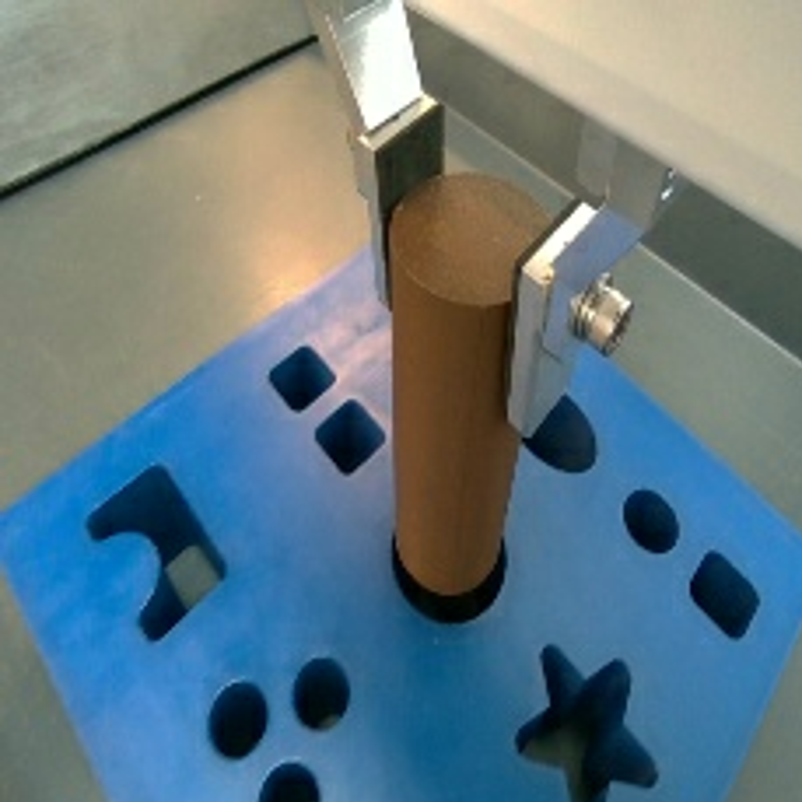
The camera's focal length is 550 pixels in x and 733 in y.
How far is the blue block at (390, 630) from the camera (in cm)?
18.8
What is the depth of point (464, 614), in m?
0.201
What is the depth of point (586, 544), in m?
0.211
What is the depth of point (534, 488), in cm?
22.1
